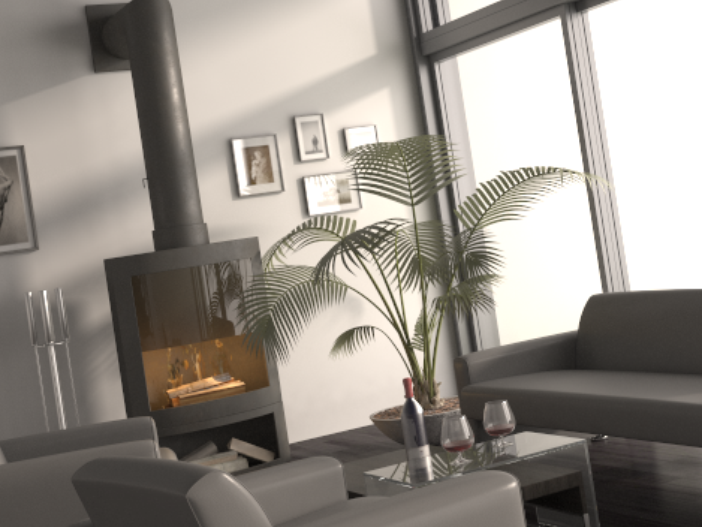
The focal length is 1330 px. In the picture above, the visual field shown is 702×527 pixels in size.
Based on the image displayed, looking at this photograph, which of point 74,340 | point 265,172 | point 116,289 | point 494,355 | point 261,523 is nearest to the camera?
point 261,523

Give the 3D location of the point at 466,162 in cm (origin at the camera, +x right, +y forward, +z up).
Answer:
(74, 845, 65)

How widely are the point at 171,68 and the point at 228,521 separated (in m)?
4.45

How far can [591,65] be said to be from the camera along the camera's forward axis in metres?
7.00

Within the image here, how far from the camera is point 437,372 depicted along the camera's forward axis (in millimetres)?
8415

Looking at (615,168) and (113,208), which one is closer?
(113,208)

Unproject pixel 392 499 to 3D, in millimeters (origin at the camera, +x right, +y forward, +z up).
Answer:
(102, 3175, -556)

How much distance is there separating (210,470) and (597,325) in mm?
3495

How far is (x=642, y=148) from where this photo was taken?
9.15m

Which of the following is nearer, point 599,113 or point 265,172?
point 599,113

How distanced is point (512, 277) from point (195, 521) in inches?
231

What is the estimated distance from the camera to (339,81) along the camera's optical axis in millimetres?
8212

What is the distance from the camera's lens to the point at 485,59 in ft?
28.4

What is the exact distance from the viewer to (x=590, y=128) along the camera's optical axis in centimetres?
697

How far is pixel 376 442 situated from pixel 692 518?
3.03 meters

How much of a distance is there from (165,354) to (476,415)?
6.93 ft

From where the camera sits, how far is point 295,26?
811 cm

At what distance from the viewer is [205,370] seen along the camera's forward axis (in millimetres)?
7126

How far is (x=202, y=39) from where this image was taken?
25.8 ft

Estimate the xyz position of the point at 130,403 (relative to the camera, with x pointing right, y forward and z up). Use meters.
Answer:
(-1.13, 7.02, -0.72)

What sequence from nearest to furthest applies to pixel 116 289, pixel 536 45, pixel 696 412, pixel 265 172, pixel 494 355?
pixel 696 412 < pixel 494 355 < pixel 116 289 < pixel 265 172 < pixel 536 45

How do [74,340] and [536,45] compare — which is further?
[536,45]

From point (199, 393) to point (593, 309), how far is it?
2178 mm
